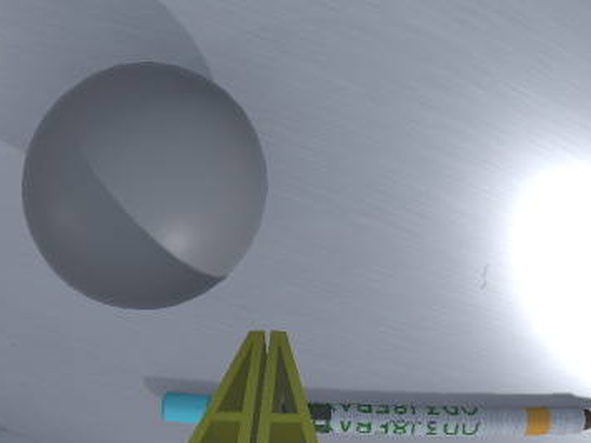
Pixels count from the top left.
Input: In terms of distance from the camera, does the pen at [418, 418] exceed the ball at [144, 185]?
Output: yep
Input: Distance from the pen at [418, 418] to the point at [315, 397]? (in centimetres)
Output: I get 3.0 cm.
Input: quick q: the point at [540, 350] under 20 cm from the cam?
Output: yep
